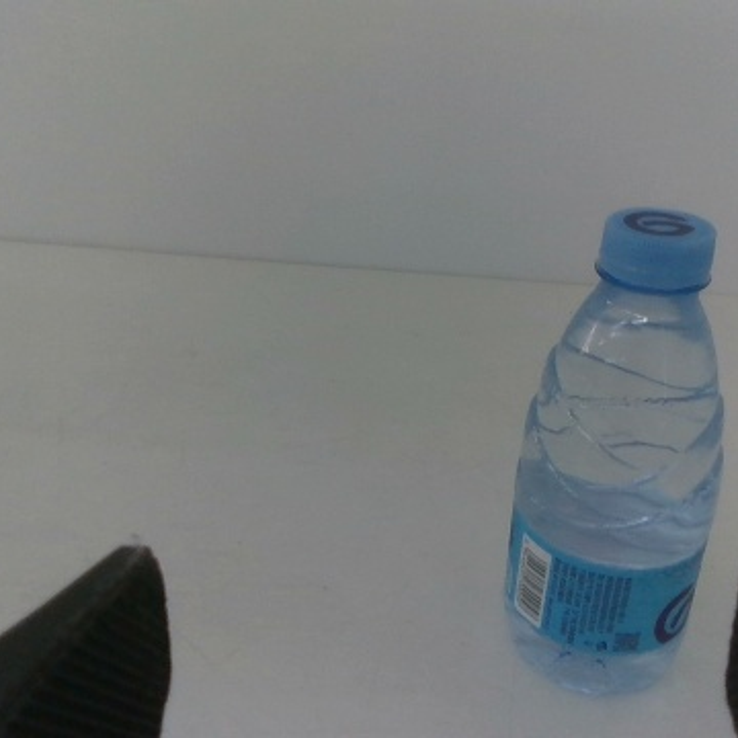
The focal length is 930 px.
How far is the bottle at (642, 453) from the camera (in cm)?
28.0
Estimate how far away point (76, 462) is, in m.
0.419
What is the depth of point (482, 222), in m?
0.616
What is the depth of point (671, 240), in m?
0.248
